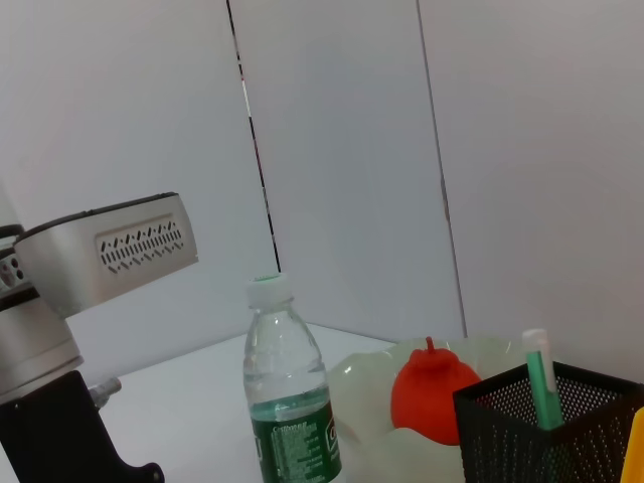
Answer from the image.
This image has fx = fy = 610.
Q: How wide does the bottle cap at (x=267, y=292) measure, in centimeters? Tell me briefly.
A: To grasp the bottle cap at (x=267, y=292), the gripper must open about 2.1 cm.
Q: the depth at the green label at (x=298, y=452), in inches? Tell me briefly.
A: Seen from the camera, the green label at (x=298, y=452) lies at a depth of 16.5 in.
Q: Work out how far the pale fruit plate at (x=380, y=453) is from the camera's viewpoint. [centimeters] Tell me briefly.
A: The distance from the camera to the pale fruit plate at (x=380, y=453) is 45.4 cm.
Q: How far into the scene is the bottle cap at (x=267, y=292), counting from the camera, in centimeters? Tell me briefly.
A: The z-distance from the camera to the bottle cap at (x=267, y=292) is 42.1 cm.
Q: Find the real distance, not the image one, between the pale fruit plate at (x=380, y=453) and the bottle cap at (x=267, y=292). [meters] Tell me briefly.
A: Straight-line distance, the pale fruit plate at (x=380, y=453) to the bottle cap at (x=267, y=292): 0.150 m.
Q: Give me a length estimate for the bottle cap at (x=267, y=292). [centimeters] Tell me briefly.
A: The real-world length of the bottle cap at (x=267, y=292) comes to approximately 3.1 cm.
